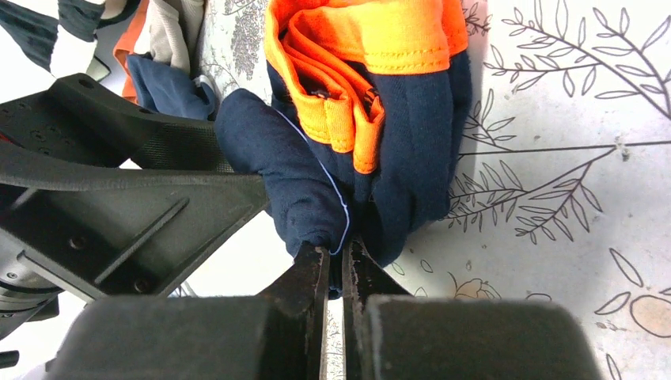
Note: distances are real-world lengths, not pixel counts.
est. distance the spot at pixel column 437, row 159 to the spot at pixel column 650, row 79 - 5 centimeters.
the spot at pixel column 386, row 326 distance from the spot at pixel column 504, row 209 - 8 centimeters.
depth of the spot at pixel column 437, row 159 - 10 centimeters.
